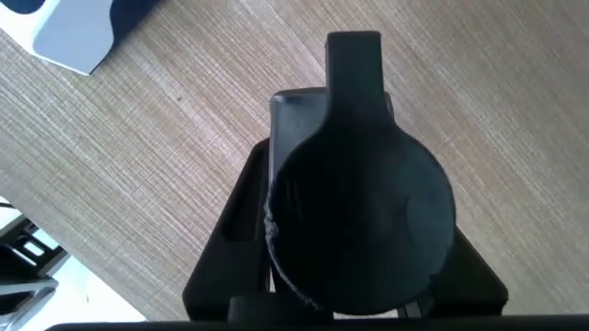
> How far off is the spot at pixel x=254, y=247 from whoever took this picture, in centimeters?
Depth: 7.9 cm.
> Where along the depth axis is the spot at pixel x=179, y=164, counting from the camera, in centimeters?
Somewhere near 19.5 cm.
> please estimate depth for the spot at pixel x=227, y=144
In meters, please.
Close to 0.194 m.
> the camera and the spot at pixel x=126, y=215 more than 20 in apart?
no
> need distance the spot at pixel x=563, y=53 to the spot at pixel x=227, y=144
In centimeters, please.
approx 23.2 cm
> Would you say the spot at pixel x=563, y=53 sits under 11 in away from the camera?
yes
